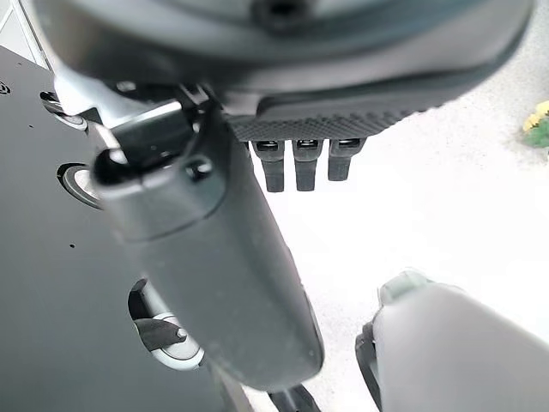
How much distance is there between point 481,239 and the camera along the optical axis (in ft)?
1.353

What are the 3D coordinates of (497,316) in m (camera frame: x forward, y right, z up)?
(0.174, 0.156, -0.071)

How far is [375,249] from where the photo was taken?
1.559 feet

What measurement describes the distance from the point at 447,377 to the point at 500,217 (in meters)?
0.340

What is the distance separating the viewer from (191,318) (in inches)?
2.62

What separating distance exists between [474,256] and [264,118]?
488mm

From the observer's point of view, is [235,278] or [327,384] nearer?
[235,278]

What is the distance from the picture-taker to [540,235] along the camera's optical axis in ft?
1.250

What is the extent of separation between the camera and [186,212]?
5.4cm

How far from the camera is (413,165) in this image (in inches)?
18.49

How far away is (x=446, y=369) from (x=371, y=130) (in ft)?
0.499

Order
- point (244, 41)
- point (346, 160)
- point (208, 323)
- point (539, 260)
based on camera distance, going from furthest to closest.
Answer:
point (539, 260) → point (346, 160) → point (208, 323) → point (244, 41)

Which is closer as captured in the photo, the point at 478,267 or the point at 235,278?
the point at 235,278

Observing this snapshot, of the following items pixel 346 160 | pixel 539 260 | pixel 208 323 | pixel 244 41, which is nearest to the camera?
pixel 244 41

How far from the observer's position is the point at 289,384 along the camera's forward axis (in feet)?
0.288

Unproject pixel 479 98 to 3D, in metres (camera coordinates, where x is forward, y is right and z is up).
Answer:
(0.441, 0.361, 0.200)

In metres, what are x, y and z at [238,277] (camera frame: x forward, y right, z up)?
(0.064, -0.008, -0.016)

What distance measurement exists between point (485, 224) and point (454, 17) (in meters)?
0.487

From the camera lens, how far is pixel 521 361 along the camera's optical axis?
0.608 feet

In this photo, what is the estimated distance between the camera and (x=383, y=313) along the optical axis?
0.604ft

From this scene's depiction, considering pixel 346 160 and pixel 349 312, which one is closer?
pixel 346 160

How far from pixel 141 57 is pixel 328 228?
0.494m
